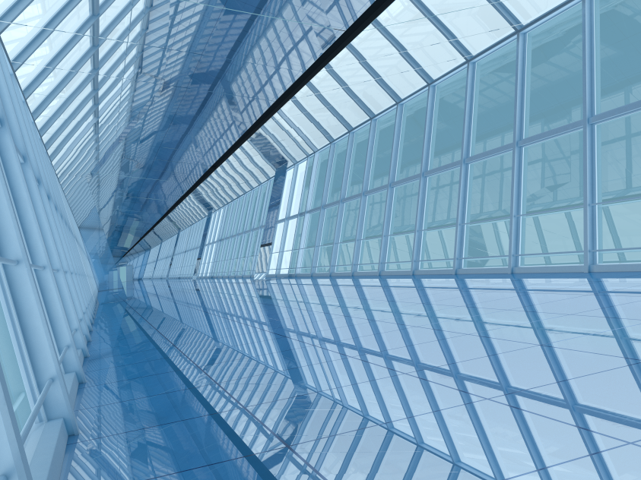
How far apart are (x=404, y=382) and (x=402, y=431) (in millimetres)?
999

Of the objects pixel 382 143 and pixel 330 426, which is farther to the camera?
pixel 382 143

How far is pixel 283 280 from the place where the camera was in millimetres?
22809

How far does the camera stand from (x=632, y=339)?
448cm

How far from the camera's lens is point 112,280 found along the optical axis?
23.8 metres

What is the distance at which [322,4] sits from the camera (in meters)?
7.52

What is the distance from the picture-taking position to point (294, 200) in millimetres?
25841

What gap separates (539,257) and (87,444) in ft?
133

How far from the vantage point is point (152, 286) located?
4091 centimetres

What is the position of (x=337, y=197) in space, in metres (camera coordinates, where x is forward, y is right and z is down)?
(40.28, 1.01, -2.56)

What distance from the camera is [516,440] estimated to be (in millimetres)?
2826

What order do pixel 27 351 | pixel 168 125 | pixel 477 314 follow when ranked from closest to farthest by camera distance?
pixel 27 351
pixel 477 314
pixel 168 125

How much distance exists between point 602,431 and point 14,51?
10.2 metres

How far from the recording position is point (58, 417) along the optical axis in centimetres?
405

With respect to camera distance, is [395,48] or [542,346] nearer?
[542,346]

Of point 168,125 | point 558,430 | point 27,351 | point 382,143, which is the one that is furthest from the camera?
point 382,143

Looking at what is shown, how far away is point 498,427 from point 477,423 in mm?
125

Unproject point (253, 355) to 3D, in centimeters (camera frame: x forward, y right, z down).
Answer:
(615, -57, 94)

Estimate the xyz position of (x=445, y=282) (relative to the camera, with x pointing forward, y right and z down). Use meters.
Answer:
(11.93, 2.17, 0.68)

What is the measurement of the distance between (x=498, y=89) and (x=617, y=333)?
1629 inches

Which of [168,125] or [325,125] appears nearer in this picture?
[168,125]

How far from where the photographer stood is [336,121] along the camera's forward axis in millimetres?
17714

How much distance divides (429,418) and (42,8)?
7.55 m
